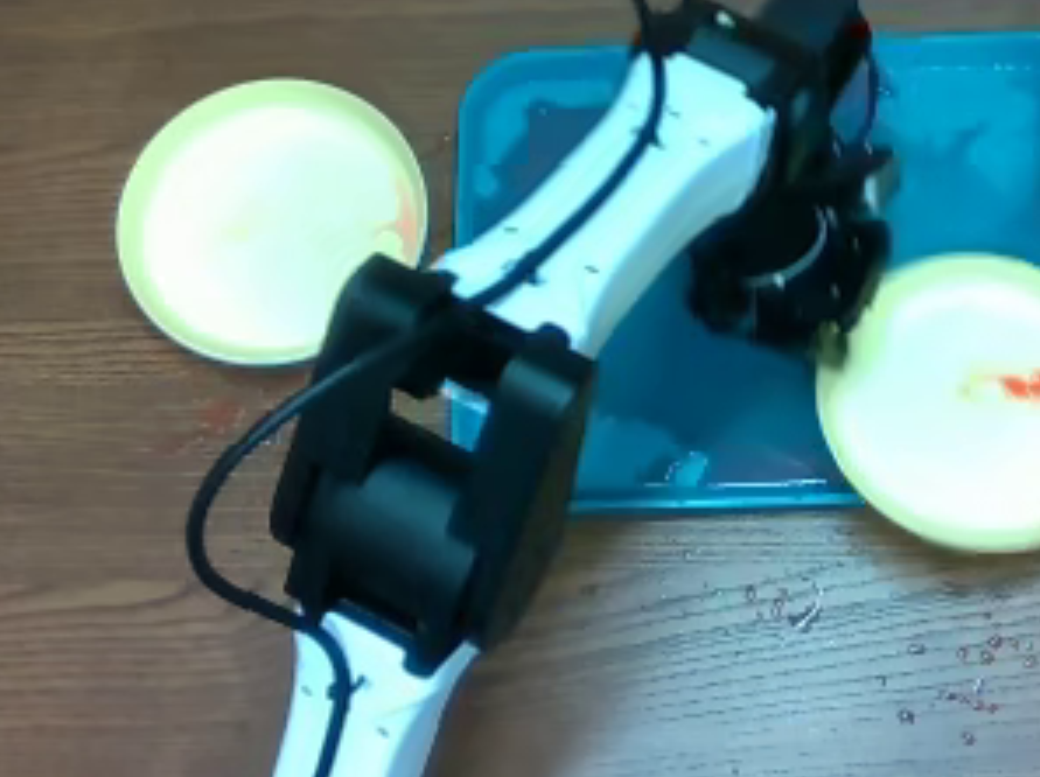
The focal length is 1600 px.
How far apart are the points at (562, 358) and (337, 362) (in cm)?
7.9
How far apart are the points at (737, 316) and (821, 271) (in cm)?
5.2
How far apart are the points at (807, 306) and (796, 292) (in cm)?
1.0
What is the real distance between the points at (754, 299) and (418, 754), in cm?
29.6
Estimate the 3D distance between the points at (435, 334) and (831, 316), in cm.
29.0
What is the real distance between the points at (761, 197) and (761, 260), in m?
0.04
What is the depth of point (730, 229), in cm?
77.4
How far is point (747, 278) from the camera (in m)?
0.81
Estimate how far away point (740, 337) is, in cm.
85.1
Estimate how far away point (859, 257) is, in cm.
82.4
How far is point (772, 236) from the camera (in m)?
0.78
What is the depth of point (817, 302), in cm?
81.8
